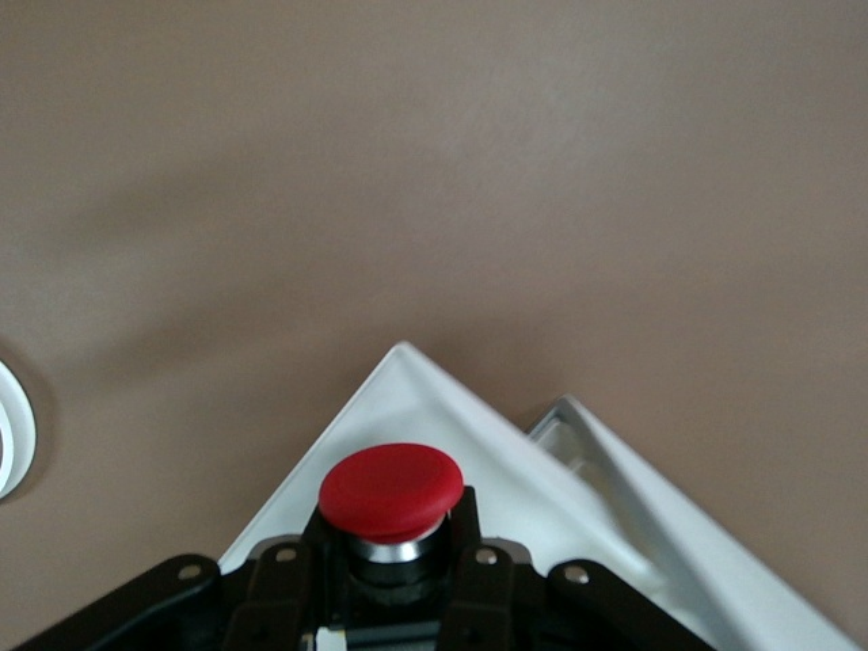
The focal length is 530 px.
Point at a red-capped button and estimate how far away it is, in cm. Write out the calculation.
Location: (387, 494)
Endpoints: (319, 493), (461, 493)
Apparent size = 461 - 319 = 142 px
Real size ≈ 3.8 cm
Distance = focal length × real size / apparent size = 530 × 3.8 / 142 = 14.2 cm
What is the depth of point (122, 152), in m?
0.378
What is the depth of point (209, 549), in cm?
43.3
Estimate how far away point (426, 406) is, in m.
0.244
